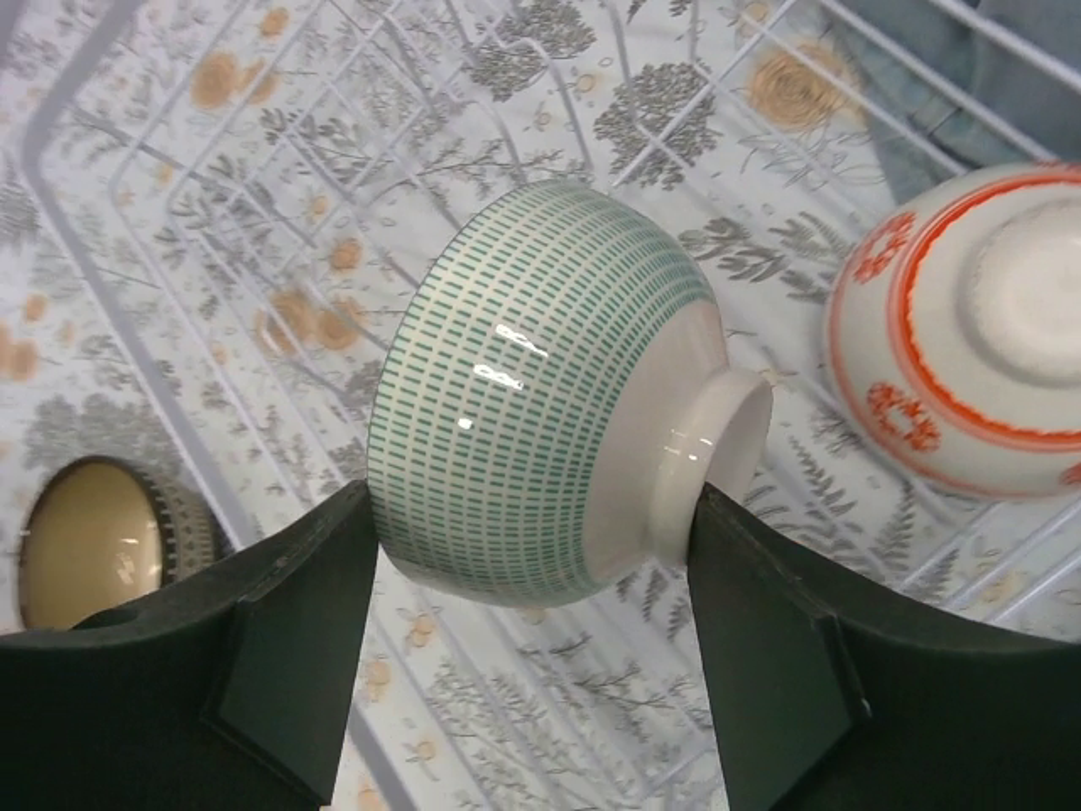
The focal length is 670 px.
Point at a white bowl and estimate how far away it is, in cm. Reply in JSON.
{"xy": [955, 304], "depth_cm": 18.8}
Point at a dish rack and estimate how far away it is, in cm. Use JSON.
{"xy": [282, 156], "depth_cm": 39.4}
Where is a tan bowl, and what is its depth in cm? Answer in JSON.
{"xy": [114, 533], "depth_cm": 32.5}
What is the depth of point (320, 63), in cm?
39.1
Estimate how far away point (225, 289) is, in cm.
39.8
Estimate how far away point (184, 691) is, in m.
0.06
